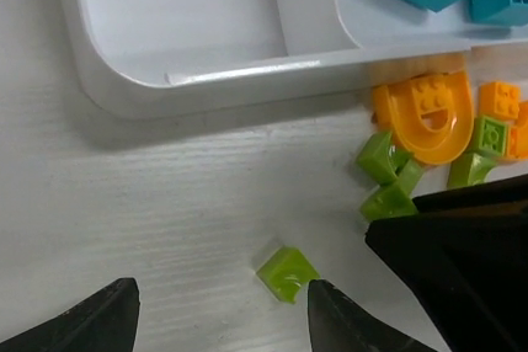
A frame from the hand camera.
A scanner reads this picture one horizontal line at a time, beginning with the top line. Which of the small green brick at (287,272) or the lime green brick at (390,202) does it reach first?
A: the small green brick B: the lime green brick
B
To widen the gap between the small green brick at (287,272) and the lime green brick at (390,202) by moving only the lime green brick at (390,202), should it be shoved left or right in the image?
A: left B: right
B
Which half, top or bottom, does the lime green brick at (390,202) occupy after the frame is given a three-quarter turn anticlockwise?
A: bottom B: top
A
